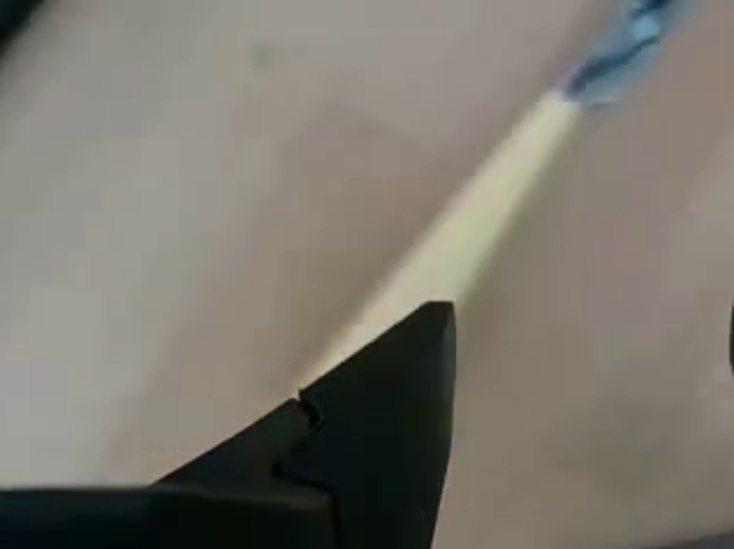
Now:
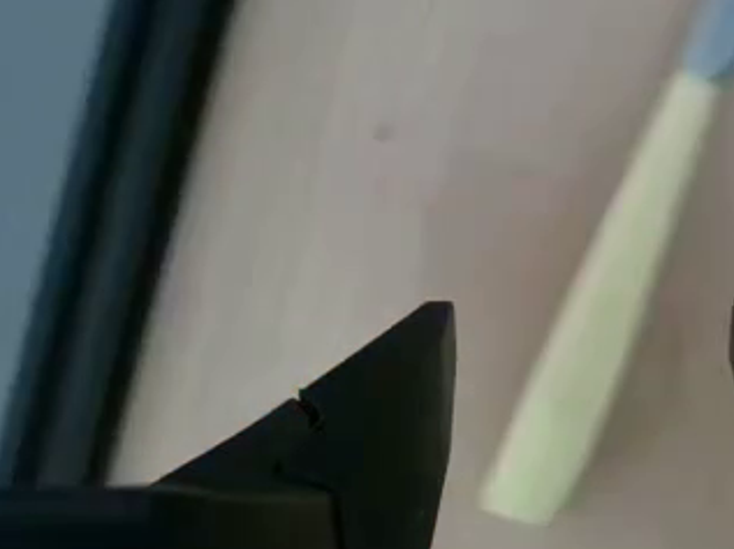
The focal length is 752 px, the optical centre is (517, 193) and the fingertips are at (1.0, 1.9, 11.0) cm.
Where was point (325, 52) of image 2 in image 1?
out of view
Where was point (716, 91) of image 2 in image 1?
[579, 114]
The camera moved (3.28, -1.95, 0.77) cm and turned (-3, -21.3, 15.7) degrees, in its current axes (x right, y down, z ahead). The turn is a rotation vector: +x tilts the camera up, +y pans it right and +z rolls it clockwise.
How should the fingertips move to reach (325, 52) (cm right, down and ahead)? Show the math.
In image 1: out of view, so can't triangulate
Estimated depth ≈ 18.2 cm
Right of the camera = (x − centre x) × depth / focal length = (325 − 517) × 18.2 / 752 = -4.6 cm
Down from the camera = (y − centre y) × depth / focal length = (52 − 193) × 18.2 / 752 = -3.4 cm
Offset = (right, down, depth) − fingertips = (-4.6, -3.4, 18.2) − (1.0, 1.9, 11.0) = (-5.6, -5.3, 7.2) cm
Between the fingers? no
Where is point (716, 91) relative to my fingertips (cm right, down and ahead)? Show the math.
In image 1: (579, 114)
Lens distortion: small
Corrected for the turn = (579, 114) rotated by (3, 21.3, -15.7) degrees = (848, 7)
Parallax in x = 848 − 716 = 132 px
Pixels from centre = 848 − 517 = 331 px
Depth = (focal length × move right − pixels from centre × move ahead) / parallax = (752 × 3.28 − 331 × 0.77) / 132 = (2466.56 − 254.87) / 132 = 2211.69 / 132 = 16.8 cm
Right of the camera = (x − centre x) × depth / focal length = (716 − 517) × 16.8 / 752 = 4.4 cm
Down from the camera = (y − centre y) × depth / focal length = (91 − 193) × 16.8 / 752 = -2.3 cm
Offset = (right, down, depth) − fingertips = (4.4, -2.3, 16.8) − (1.0, 1.9, 11.0) = (3.4, -4.2, 5.8) cm
Between the fingers? no
